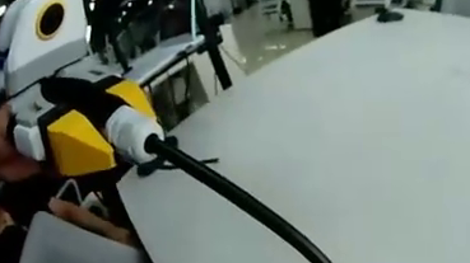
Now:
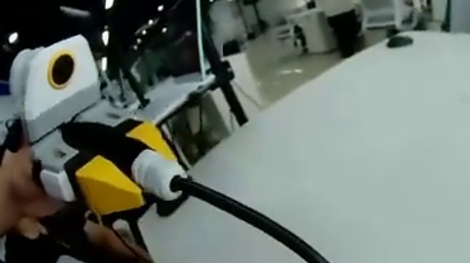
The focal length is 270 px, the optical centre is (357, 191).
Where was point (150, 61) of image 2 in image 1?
[134, 34]
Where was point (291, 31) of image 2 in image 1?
[278, 6]
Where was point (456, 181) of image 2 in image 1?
[444, 143]
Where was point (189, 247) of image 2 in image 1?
[169, 205]
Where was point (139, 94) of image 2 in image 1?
[123, 63]
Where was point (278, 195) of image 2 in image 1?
[263, 152]
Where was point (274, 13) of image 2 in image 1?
out of view
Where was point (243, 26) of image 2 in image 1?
[230, 0]
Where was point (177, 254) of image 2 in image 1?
[157, 214]
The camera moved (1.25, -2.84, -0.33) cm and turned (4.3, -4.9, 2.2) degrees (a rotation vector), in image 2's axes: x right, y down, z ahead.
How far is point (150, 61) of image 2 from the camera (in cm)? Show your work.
Same point in image 1: (134, 34)
Lens distortion: too large to triangulate
Depth by eye ≈ 339.4 cm
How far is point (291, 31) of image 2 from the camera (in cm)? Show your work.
Same point in image 1: (278, 6)
Lens distortion: too large to triangulate
Depth by eye ≈ 388.8 cm
